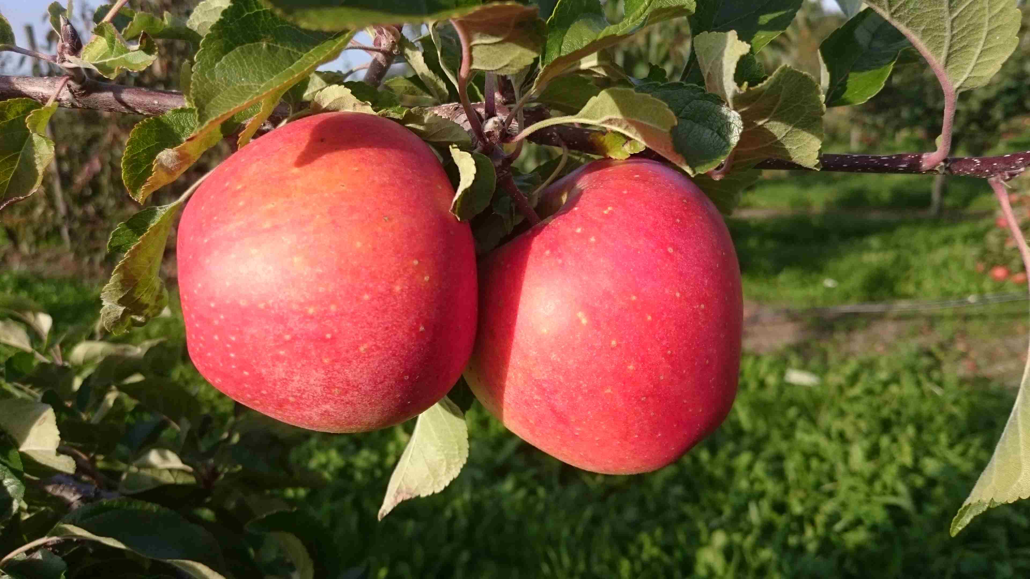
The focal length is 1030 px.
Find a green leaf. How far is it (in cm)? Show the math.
Position in the image: (627, 121)
Opposite edges: (526, 127), (670, 131)
Apparent size = √((670 - 526)² + (131 - 127)²) = 144 px
Real size ≈ 3.5 cm
Distance = focal length · real size / apparent size = 1030 · 3.5 / 144 = 25.0 cm
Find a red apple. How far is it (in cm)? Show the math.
Position in the image: (330, 276)
Opposite edges: (302, 122), (357, 431)
Apparent size = √((357 - 302)² + (431 - 122)²) = 314 px
Real size ≈ 8.0 cm
Distance = focal length · real size / apparent size = 1030 · 8.0 / 314 = 26.2 cm
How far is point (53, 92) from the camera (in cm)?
31.2
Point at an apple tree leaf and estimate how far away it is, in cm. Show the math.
Position in the image: (138, 269)
Opposite edges: (116, 334), (158, 207)
Apparent size = √((158 - 116)² + (334 - 207)²) = 134 px
Real size ≈ 3.7 cm
Distance = focal length · real size / apparent size = 1030 · 3.7 / 134 = 28.4 cm
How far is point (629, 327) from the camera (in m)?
0.28
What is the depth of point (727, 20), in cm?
31.4
